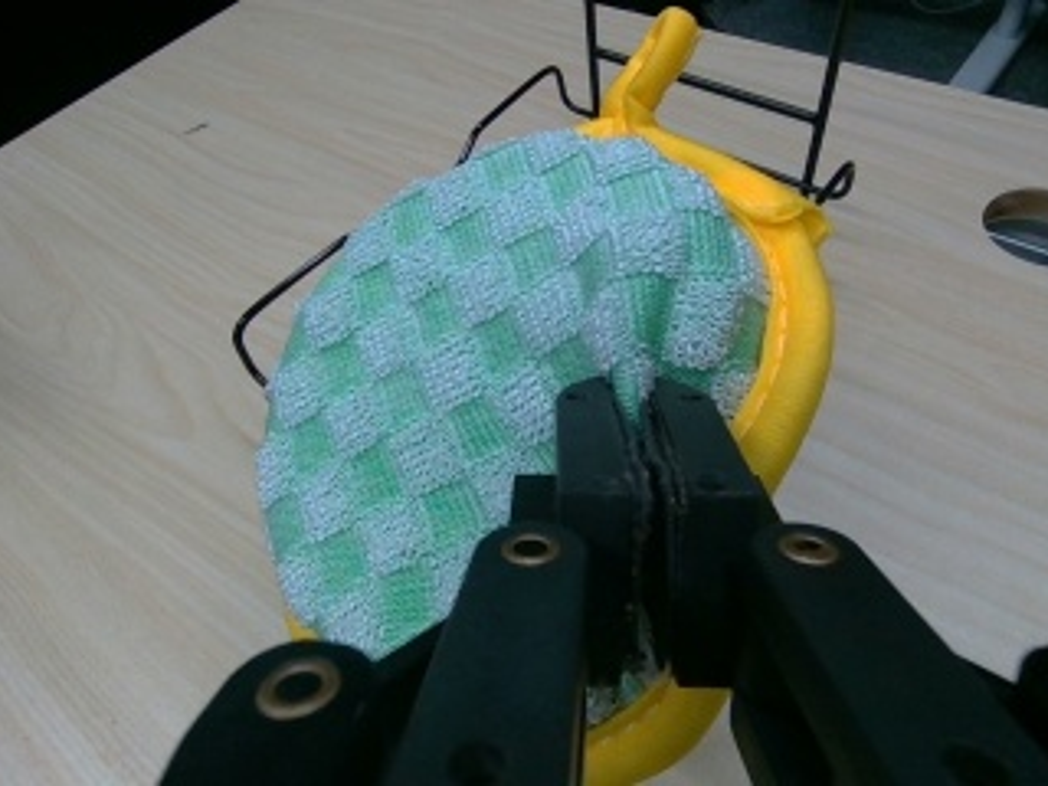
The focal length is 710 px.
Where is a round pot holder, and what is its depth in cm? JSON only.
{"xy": [604, 253], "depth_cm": 11.5}
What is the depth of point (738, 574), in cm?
7.5
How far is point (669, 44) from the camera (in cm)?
17.3
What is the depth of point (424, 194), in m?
0.156
